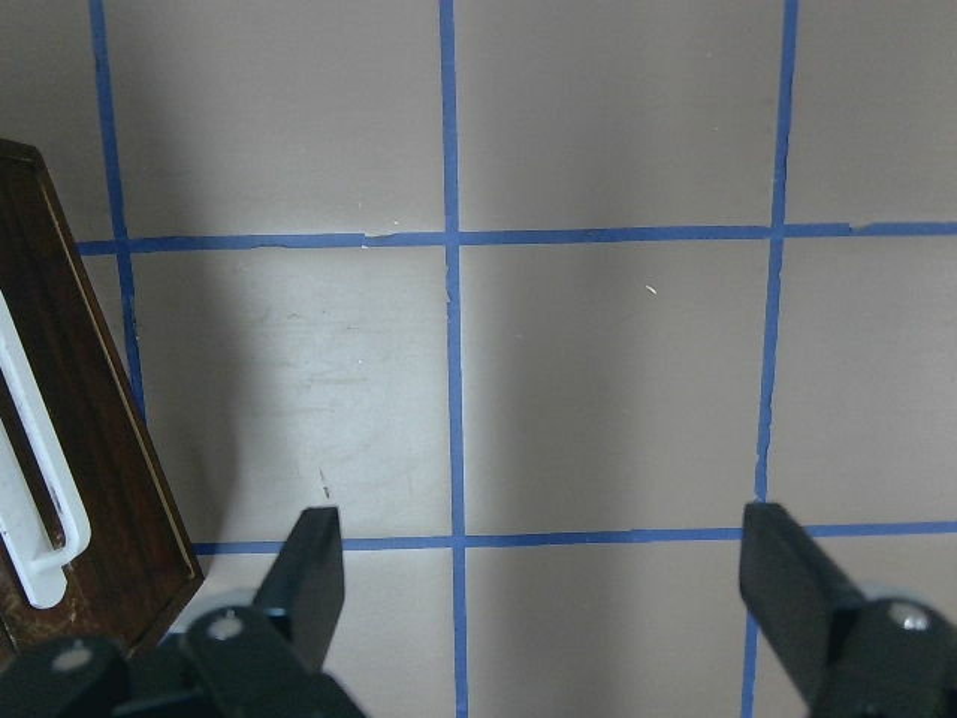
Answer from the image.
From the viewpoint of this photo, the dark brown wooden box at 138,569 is 47 cm away.
